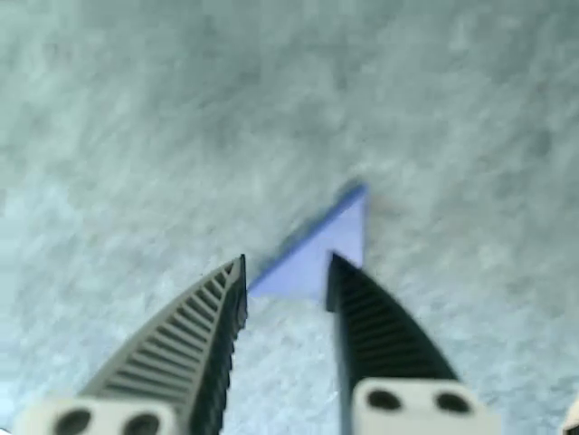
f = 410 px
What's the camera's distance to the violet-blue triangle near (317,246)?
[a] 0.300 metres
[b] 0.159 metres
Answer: b
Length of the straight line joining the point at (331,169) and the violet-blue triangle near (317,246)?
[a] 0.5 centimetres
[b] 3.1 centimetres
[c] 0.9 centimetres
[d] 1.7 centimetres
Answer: b
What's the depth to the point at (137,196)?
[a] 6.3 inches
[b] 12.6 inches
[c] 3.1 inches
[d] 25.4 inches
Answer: a
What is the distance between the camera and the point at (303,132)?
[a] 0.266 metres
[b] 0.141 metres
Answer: b
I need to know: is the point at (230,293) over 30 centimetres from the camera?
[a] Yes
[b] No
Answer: b
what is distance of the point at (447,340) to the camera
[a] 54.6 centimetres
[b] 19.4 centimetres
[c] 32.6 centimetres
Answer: b
